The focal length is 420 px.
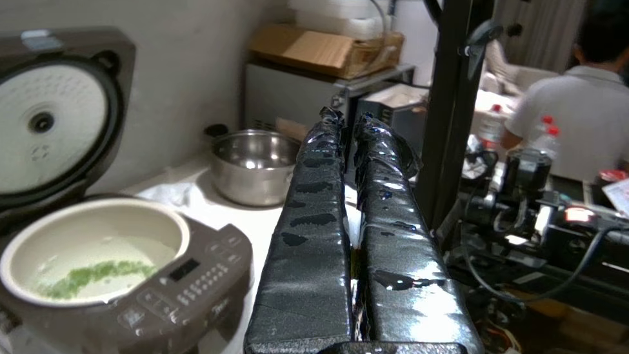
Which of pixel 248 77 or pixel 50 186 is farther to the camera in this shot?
pixel 248 77

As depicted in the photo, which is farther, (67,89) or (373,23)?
(373,23)

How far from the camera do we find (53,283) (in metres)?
0.620

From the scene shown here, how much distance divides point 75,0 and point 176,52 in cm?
27.4

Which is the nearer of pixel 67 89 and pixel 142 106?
pixel 67 89

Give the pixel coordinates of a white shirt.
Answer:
[591,116]

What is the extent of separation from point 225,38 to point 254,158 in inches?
13.56

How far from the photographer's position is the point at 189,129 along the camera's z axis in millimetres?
1147

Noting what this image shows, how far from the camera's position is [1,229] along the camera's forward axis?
60.6 cm

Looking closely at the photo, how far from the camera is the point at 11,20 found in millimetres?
690

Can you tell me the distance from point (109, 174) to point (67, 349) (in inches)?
22.03

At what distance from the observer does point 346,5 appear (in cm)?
111.2

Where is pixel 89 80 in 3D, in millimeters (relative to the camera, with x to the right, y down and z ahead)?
(-318, -137, 582)

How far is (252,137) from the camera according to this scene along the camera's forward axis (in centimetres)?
113.7

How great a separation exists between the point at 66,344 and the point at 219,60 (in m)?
0.858

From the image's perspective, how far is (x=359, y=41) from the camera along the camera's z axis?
3.635 feet

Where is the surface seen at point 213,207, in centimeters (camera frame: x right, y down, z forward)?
(-24.6, 7.3, 102.5)

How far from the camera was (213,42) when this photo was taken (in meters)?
1.118
